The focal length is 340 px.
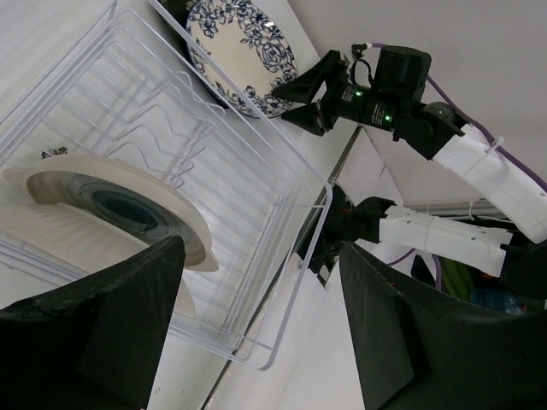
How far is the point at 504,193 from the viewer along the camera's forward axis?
44.4 cm

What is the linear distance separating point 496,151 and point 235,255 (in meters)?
0.41

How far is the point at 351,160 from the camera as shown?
80.9 centimetres

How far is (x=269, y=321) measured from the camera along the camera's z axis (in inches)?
23.70

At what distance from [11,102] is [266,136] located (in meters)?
0.38

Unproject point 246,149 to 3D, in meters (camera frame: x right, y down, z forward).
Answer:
(-0.048, -0.104, 0.594)

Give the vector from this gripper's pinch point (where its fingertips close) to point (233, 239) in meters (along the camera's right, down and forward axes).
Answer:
(-0.061, 0.036, 0.413)

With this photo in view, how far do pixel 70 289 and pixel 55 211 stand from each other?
0.696 ft

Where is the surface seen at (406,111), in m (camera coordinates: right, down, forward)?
(0.191, -0.139, 0.479)

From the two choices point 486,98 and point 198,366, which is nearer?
point 198,366

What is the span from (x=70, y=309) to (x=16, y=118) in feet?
1.33

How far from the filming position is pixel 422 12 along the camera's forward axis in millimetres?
600

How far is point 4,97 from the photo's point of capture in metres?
0.36

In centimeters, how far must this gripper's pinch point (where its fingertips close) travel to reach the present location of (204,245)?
19.1

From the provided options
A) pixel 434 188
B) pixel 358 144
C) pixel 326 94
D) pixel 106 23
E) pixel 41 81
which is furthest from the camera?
pixel 434 188

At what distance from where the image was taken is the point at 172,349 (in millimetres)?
477

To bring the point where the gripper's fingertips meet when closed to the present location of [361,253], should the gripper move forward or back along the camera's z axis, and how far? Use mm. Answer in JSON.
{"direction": "back", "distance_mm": 26}

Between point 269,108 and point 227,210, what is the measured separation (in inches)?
7.65

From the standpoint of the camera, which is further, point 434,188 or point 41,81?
point 434,188

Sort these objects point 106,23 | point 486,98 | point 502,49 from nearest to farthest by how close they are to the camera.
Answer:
1. point 106,23
2. point 502,49
3. point 486,98

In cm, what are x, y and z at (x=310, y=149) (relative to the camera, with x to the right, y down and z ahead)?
(7.9, -12.4, 71.5)

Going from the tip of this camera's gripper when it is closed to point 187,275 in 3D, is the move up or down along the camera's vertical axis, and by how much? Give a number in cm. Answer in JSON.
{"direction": "down", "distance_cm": 8.4}

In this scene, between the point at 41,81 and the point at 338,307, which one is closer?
the point at 41,81

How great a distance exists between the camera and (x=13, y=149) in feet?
1.20

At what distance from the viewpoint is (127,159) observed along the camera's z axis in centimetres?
45.0

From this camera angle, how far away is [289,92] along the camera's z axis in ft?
1.80

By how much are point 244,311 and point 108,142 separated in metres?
0.34
